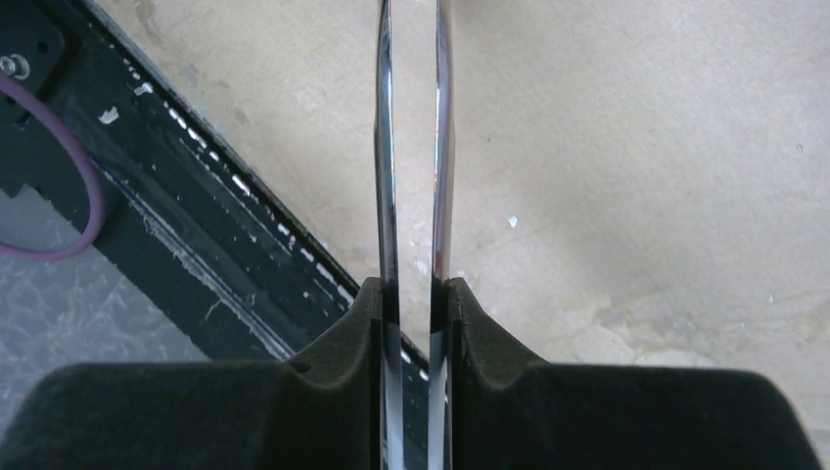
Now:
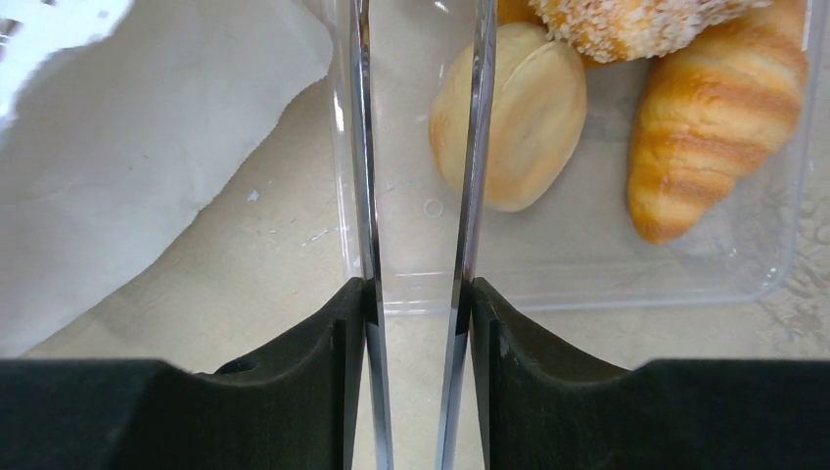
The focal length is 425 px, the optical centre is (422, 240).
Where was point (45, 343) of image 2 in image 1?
out of view
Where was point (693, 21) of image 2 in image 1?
out of view
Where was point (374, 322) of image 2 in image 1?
on the gripper
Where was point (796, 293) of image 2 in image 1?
out of view
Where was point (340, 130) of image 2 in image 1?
out of view
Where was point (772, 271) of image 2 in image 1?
out of view
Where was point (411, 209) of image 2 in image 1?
out of view
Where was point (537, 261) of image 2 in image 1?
out of view
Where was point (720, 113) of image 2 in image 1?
out of view
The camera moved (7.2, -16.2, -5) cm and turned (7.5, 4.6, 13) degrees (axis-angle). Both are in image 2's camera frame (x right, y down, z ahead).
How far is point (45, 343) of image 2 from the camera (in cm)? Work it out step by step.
Same point in image 1: out of view, so can't triangulate
Estimated depth ≈ 26.3 cm
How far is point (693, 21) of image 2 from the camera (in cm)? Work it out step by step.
Same point in image 1: out of view, so can't triangulate
Estimated depth ≈ 15.1 cm
